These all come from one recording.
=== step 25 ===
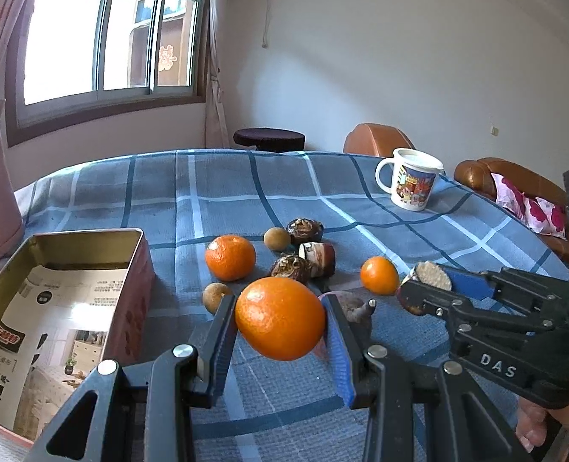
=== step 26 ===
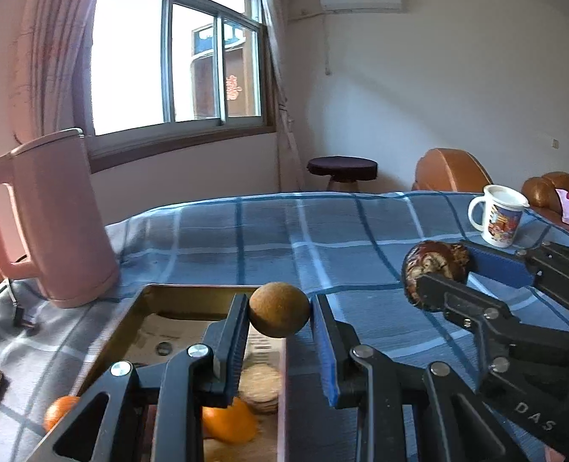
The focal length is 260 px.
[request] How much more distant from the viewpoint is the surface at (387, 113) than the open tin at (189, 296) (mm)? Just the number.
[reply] 1954
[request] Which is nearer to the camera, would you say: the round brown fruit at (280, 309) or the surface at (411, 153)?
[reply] round brown fruit at (280, 309)
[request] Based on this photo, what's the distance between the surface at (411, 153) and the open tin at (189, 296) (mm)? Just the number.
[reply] 2558
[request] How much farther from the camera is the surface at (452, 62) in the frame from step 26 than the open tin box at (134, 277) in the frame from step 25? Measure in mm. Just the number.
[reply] 1525
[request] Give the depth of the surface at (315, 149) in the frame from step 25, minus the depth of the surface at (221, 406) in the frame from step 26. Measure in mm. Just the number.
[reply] 2484
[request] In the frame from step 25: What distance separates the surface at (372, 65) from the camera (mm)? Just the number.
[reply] 2035
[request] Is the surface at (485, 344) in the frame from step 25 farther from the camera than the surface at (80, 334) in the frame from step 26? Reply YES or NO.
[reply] NO
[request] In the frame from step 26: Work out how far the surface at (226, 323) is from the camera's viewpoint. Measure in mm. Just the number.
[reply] 93
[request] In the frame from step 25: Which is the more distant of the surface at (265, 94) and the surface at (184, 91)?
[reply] surface at (265, 94)
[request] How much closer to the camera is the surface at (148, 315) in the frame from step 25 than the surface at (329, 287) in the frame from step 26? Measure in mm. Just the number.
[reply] 118
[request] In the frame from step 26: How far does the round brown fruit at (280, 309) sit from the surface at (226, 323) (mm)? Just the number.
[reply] 23
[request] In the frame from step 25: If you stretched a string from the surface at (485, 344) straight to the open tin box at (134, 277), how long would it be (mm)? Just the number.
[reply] 223
